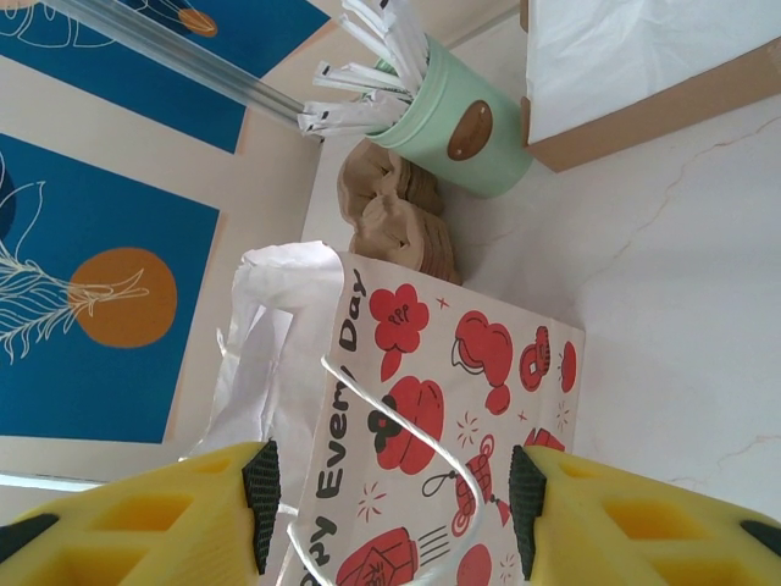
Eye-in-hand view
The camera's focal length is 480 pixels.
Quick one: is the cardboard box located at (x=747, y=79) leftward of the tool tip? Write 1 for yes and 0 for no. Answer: 0
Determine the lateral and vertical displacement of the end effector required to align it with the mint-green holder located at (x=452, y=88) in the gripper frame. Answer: 51 millimetres right and 44 millimetres up, then it's aligned.
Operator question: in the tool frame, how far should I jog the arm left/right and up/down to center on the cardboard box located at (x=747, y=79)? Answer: To line the gripper up with the cardboard box located at (x=747, y=79) in its own frame, it should move 242 millimetres right and 56 millimetres up.
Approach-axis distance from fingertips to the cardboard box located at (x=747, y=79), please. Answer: Something like 291 millimetres.
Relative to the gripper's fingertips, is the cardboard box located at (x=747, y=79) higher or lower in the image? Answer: The cardboard box located at (x=747, y=79) is higher in the image.
